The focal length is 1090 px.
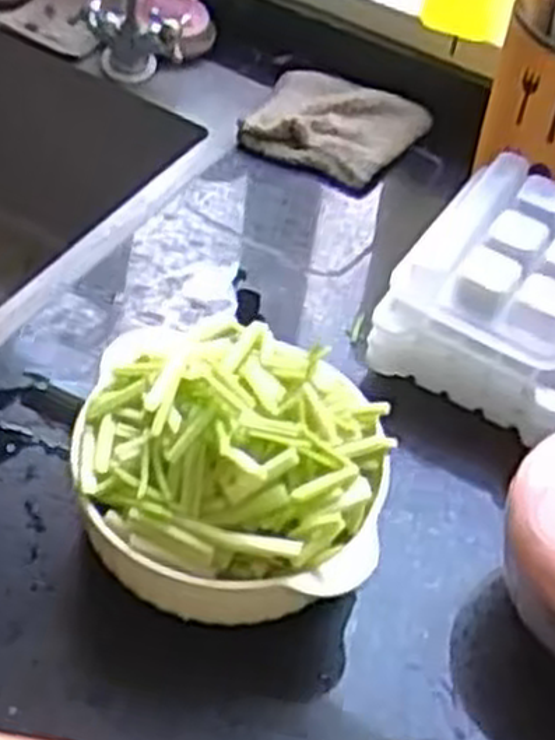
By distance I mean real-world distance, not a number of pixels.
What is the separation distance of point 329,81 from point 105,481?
45.2 centimetres

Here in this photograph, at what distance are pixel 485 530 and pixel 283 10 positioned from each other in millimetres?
490

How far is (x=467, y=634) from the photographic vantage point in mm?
578

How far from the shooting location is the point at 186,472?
525 mm

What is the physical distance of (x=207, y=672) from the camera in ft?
1.805

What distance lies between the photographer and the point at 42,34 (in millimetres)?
895

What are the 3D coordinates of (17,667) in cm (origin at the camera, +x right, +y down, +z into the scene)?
(-12.7, 14.5, 53.7)

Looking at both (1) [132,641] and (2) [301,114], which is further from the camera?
(2) [301,114]

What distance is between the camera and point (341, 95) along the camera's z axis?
33.60 inches

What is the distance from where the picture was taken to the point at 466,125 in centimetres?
81.5

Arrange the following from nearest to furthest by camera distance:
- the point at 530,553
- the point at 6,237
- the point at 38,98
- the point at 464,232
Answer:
the point at 530,553 < the point at 464,232 < the point at 38,98 < the point at 6,237

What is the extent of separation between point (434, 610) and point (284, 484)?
4.86 inches

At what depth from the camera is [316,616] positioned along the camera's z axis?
0.565 meters

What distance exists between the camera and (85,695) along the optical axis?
0.532 m

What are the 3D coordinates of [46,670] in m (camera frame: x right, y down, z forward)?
(-0.113, 0.147, 0.538)

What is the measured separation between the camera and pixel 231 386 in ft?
1.764

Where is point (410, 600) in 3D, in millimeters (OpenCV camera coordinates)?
(69, 120, 584)

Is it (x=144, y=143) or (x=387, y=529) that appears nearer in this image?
(x=387, y=529)

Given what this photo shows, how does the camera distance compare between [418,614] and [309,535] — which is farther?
[418,614]

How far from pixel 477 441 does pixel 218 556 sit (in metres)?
0.219

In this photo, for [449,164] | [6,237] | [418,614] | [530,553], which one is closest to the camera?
[530,553]

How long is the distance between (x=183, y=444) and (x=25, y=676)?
13.7cm

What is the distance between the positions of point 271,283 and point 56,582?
26.8 centimetres
